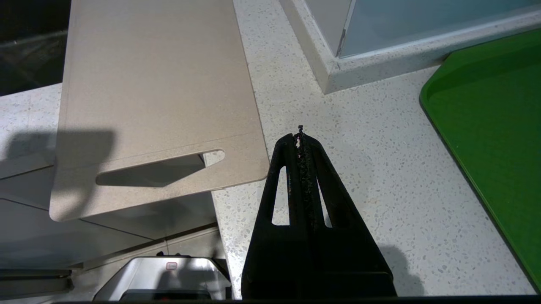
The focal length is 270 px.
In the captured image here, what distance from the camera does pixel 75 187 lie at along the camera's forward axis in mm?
301

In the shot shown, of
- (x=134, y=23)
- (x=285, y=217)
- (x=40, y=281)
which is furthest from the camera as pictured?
(x=40, y=281)

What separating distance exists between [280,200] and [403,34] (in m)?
0.244

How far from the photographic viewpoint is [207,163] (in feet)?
1.028

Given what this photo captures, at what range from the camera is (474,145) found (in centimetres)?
31.0

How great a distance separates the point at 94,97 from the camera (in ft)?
1.150

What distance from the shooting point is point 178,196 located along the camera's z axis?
295 mm

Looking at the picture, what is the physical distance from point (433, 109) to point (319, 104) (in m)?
0.143

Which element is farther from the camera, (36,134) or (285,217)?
(36,134)

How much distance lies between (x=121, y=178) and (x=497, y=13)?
496 mm

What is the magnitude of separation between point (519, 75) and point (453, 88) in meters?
0.095

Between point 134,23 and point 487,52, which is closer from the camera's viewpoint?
point 487,52

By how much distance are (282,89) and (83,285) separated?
119.6cm

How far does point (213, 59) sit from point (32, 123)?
0.245 m

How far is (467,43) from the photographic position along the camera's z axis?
0.341 metres

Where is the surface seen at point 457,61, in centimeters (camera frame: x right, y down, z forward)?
(23.9, -11.6, 34.0)

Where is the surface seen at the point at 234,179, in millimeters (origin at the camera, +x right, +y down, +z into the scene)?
(-39, 29, 302)

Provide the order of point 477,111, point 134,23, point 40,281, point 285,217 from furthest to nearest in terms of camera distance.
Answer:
point 40,281
point 134,23
point 477,111
point 285,217

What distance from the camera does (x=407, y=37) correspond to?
32.6 centimetres

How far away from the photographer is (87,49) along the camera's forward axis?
38.2 centimetres

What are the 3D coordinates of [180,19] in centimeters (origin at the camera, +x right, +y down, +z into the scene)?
(-13.5, -20.3, 41.1)

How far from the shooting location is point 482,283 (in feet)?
0.802

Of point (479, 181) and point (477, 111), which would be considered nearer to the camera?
point (479, 181)
